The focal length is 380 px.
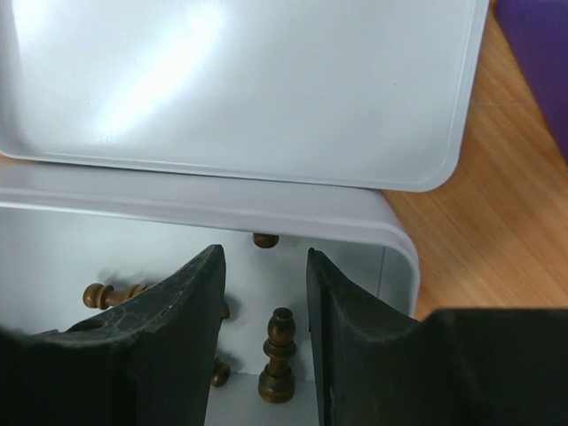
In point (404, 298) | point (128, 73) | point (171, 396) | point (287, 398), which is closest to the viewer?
point (171, 396)

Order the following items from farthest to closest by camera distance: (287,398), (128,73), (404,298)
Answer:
(287,398), (128,73), (404,298)

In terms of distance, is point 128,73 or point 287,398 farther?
point 287,398

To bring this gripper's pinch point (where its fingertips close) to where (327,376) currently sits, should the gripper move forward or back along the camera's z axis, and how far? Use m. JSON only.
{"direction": "back", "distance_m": 0.063}

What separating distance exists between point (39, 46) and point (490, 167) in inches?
7.39

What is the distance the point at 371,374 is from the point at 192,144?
0.425 feet

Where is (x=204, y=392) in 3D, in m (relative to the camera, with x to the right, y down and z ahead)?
(-0.023, 0.053, 0.112)

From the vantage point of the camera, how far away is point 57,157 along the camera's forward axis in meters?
0.163

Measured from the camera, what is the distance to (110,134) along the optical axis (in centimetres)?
16.0

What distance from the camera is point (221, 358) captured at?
0.618ft

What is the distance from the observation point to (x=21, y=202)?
115mm

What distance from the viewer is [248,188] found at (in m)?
0.145

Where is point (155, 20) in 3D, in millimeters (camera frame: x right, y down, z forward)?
(-50, -74, 145)

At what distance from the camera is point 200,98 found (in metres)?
0.153

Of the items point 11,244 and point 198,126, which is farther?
point 11,244

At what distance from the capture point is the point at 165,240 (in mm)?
173

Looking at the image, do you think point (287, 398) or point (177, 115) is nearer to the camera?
point (177, 115)

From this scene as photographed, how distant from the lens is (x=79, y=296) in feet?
0.611

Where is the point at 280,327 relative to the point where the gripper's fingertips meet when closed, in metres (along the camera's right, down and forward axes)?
(0.006, 0.034, 0.021)

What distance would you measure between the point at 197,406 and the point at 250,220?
52 millimetres

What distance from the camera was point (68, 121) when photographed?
16.0 centimetres

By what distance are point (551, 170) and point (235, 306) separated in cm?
14.5

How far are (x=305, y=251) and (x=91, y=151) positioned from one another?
103mm

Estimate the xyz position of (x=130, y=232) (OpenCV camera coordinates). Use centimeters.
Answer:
(-7.0, 0.9, 17.3)

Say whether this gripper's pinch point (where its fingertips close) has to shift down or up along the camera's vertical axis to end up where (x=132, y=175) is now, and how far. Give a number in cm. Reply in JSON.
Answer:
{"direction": "up", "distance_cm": 3.3}

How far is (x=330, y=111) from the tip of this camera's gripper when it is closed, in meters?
0.063

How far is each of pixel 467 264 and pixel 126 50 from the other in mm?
166
